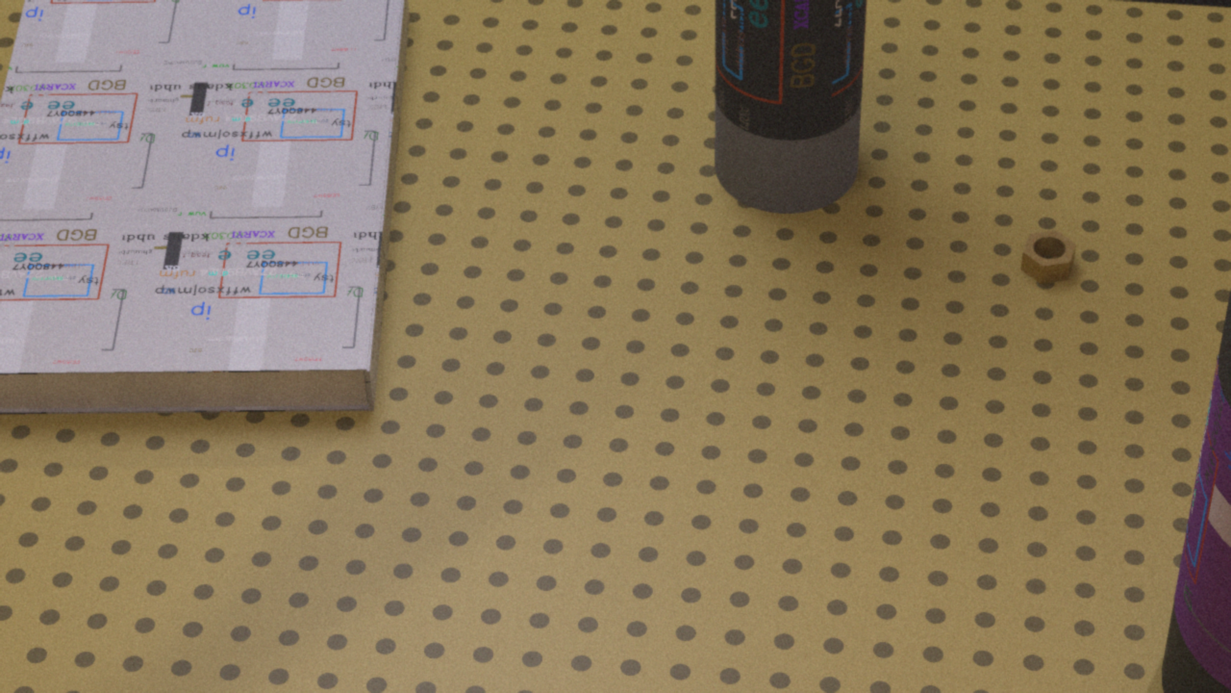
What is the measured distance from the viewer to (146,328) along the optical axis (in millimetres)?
1113

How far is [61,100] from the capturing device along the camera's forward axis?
121.0 cm

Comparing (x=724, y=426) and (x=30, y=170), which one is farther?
(x=30, y=170)

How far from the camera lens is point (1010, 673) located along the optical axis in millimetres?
1015

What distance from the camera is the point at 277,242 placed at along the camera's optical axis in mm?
1146

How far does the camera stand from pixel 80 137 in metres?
1.194

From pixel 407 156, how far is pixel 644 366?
16.0 centimetres

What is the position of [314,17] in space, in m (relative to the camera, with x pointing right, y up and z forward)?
(-0.130, 0.142, 1.246)

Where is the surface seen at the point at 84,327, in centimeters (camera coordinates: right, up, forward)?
(-20.5, 0.7, 111.4)

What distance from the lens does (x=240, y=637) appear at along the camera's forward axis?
103.4cm

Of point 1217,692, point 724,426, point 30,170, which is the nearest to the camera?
point 1217,692

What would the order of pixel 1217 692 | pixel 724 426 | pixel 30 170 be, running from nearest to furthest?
pixel 1217 692 < pixel 724 426 < pixel 30 170

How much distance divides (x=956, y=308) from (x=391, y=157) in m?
0.241

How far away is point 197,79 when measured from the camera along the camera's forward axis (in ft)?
3.997

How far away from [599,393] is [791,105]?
14.0 centimetres

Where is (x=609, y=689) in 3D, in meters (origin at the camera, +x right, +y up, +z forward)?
(-0.002, -0.121, 1.014)

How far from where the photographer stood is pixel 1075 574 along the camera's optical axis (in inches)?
41.21

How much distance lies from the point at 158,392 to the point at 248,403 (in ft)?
0.114

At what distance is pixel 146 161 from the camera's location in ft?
3.878

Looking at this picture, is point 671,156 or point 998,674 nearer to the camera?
point 998,674

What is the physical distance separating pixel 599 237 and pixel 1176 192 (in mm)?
239

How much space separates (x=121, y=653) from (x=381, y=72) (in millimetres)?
304

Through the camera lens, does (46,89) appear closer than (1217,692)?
No
